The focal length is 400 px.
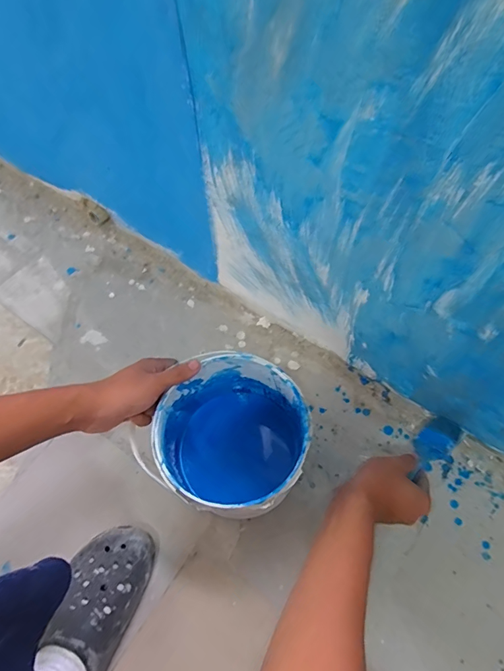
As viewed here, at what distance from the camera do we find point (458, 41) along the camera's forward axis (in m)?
0.268

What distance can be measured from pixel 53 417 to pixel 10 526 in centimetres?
30.9

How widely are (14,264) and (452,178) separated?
2.665 feet

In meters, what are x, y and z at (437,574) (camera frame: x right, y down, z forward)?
(0.254, 0.328, 0.555)

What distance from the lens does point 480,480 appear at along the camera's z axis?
607mm

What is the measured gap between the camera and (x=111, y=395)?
43.2 centimetres

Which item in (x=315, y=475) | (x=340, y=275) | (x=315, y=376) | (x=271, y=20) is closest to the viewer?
(x=271, y=20)

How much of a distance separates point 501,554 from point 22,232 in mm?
1036

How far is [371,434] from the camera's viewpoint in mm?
649

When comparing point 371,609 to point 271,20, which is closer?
point 271,20

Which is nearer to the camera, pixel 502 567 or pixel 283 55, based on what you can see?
pixel 283 55

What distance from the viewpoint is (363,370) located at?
668 millimetres

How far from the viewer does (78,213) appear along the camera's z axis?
883 millimetres

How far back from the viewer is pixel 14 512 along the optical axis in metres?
0.594

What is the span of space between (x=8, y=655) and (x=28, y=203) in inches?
33.46

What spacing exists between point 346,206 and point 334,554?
36.1cm

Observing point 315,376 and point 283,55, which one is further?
point 315,376

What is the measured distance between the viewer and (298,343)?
72.2 cm

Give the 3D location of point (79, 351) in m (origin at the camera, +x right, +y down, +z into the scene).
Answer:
(-0.311, 0.029, 0.730)

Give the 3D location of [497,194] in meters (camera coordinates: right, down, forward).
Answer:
(0.200, -0.115, 0.330)

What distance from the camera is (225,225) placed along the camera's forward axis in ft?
1.964

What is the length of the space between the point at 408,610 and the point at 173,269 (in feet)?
2.207

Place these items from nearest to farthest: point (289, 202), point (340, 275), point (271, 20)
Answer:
1. point (271, 20)
2. point (289, 202)
3. point (340, 275)
